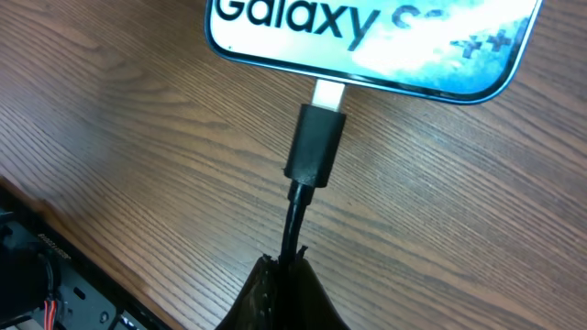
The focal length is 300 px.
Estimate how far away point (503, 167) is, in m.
0.238
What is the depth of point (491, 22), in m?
0.062
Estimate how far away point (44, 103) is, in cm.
34.1
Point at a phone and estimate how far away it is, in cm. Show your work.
Position in the image: (435, 49)
Endpoints: (215, 52), (523, 52)
Apparent span = 523 - 215 = 308 px
Actual span ~ 7.2 cm
Depth = focal length * actual span / apparent span = 300 * 7.2 / 308 = 7.0 cm
